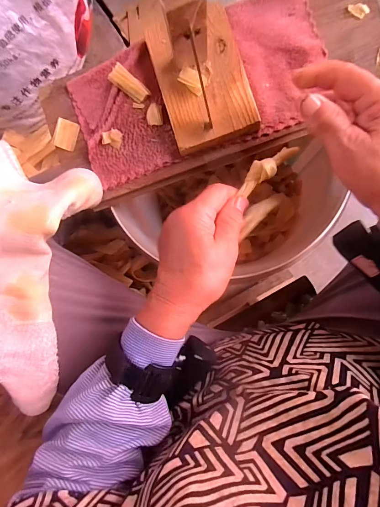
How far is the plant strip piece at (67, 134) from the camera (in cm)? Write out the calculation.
Endpoints: (70, 121), (61, 149)
Real size ≈ 3.5 cm
Apparent size = sqrt((70 - 61)^2 + (149 - 121)^2) = 29 px
Focal length ≈ 320 px
Distance from the camera = focal length * real size / apparent size = 320 * 3.5 / 29 = 38.6 cm
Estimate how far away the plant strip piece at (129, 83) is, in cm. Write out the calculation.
Endpoints: (111, 69), (146, 99)
Real size ≈ 5.2 cm
Apparent size = sqrt((146 - 111)^2 + (99 - 69)^2) = 46 px
Distance from the camera = focal length * real size / apparent size = 320 * 5.2 / 46 = 36.2 cm
